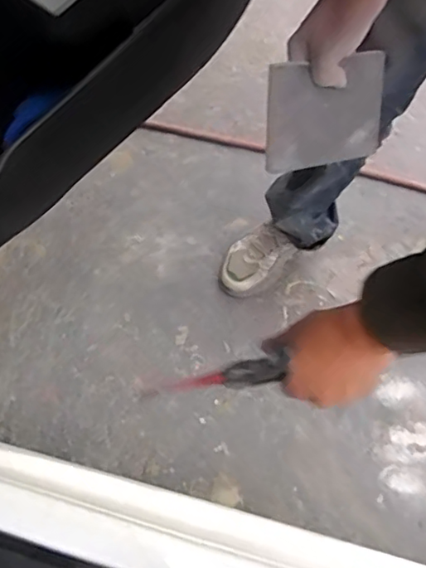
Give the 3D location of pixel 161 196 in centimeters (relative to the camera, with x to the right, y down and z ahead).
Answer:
(-10.7, -18.1, 114.8)

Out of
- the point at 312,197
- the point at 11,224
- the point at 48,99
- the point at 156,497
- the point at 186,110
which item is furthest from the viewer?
the point at 186,110

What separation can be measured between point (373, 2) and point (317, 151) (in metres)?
0.13

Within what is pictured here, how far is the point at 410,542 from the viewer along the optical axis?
96.5 cm

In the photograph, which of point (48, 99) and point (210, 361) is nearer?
point (48, 99)

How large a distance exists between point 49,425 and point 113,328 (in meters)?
0.21

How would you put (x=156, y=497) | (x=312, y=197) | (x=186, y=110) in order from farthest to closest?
(x=186, y=110)
(x=312, y=197)
(x=156, y=497)

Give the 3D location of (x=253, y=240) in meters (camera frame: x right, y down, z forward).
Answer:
(0.075, -0.081, 1.038)

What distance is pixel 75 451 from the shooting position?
101.5cm

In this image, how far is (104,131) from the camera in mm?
709

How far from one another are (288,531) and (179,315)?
473 mm

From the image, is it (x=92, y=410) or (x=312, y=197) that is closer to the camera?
(x=312, y=197)

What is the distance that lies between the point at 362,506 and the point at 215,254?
533mm

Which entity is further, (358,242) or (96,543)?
(358,242)

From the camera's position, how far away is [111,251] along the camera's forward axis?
1.13 metres

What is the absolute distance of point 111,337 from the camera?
1075 millimetres

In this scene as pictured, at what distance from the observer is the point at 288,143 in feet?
1.67

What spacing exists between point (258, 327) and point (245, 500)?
30.4cm

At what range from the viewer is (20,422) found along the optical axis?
1.03 metres

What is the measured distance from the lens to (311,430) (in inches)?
40.83

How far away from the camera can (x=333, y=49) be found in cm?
45.3

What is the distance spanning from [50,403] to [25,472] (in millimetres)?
305

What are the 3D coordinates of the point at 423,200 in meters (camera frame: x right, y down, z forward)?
(0.421, -0.168, 1.108)
